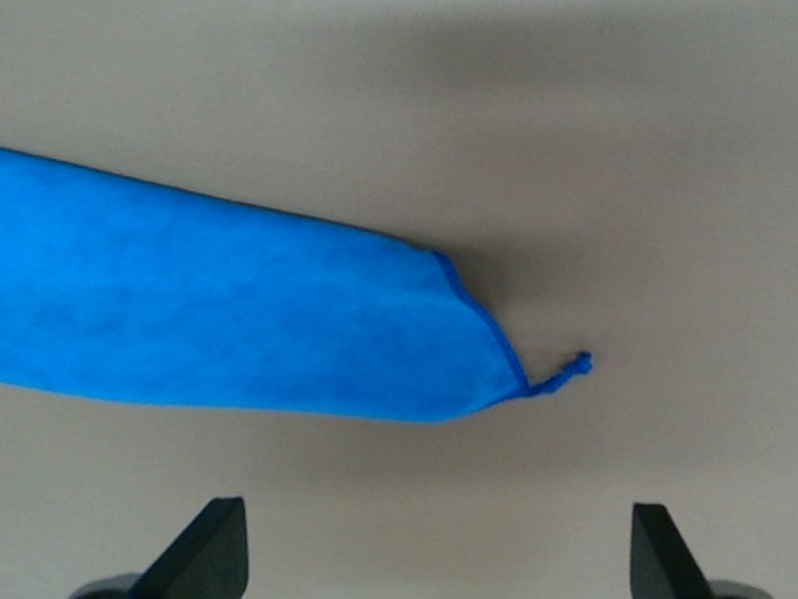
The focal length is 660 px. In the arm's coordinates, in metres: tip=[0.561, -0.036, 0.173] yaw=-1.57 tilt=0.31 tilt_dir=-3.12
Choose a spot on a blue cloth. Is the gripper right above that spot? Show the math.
Blue cloth: pixel (102, 285)
Spot straight below the gripper: (459, 251)
Offset right in the picture ≈ -0.174 m
Offset up in the picture ≈ -0.010 m
Picture right, in the arm's axes = (cos(yaw), sin(yaw)) = (cos(-1.57), sin(-1.57)) = (0.001, -1.000)
Picture up, in the arm's axes = (-sin(yaw), cos(yaw)) = (1.000, 0.001)
Move = offset right × picture right + offset up × picture up = -0.174 × (0.001, -1.000) + (-0.010) × (1.000, 0.001) = (-0.010, 0.174) m
New position = tip + move = (0.561, -0.036) + (-0.010, 0.174) = (0.551, 0.138) m
Distance to move = √((-0.010)² + 0.174²) = 0.174 m
Lined up (within 0.02 m)? 0.174 ≥ 0.02, so no
